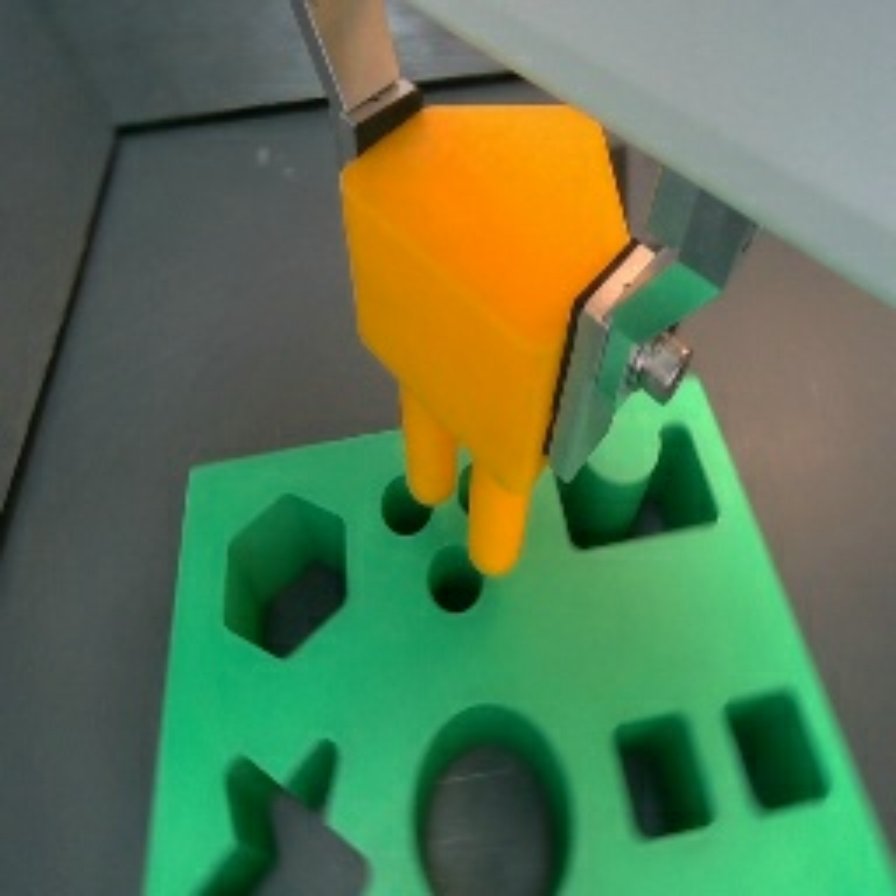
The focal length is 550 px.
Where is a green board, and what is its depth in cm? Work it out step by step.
Position in the image: (645, 656)
Endpoints: (173, 637), (799, 637)
Span in pixels = 799 − 173 = 626 px
Real span ≈ 23.1 cm
Depth = focal length × real span ÷ span in pixels = 550 × 23.1 ÷ 626 = 20.3 cm
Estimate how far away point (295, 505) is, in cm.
23.7
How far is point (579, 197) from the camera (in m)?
0.13
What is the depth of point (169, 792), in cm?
18.4
